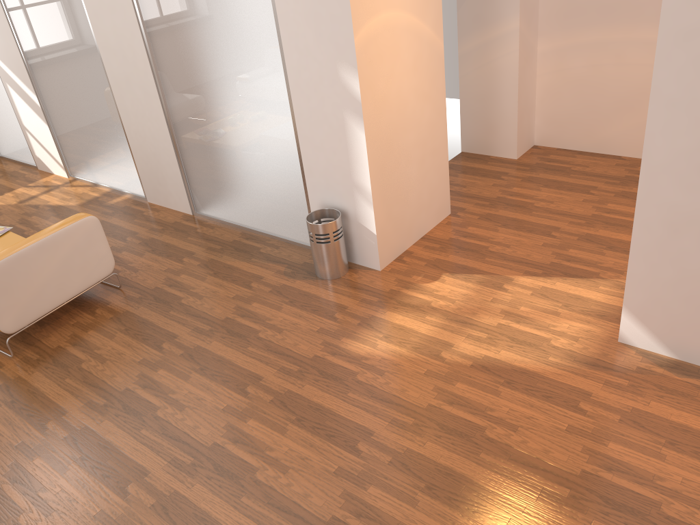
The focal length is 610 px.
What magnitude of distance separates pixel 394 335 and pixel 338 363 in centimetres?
40

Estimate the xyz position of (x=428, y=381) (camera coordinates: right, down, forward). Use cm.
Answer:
(43, 65, 332)

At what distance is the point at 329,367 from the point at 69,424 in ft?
4.86

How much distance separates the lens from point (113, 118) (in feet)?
18.7

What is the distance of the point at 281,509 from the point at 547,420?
135 centimetres

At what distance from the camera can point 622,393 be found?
121 inches

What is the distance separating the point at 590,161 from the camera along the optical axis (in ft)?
18.2

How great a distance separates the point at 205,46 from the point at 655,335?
11.6 feet

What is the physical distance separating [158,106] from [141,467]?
10.5 ft

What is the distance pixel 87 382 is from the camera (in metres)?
3.68

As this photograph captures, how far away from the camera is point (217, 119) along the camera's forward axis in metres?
4.75

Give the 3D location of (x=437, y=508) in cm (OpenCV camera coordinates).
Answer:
(38, 107, 263)

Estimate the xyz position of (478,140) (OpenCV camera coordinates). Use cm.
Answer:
(127, -120, 596)

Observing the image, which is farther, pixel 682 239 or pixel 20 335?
pixel 20 335

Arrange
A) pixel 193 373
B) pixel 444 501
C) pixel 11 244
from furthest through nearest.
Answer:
pixel 11 244 > pixel 193 373 > pixel 444 501

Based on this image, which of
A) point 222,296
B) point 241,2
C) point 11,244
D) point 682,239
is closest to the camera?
point 682,239

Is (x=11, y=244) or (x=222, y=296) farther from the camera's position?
(x=11, y=244)

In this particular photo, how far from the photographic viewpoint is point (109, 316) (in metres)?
4.29

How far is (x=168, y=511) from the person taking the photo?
110 inches

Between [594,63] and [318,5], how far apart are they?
9.60 ft

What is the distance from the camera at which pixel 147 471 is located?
3.02 m

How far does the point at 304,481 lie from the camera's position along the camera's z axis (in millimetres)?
2845

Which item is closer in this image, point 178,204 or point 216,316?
point 216,316
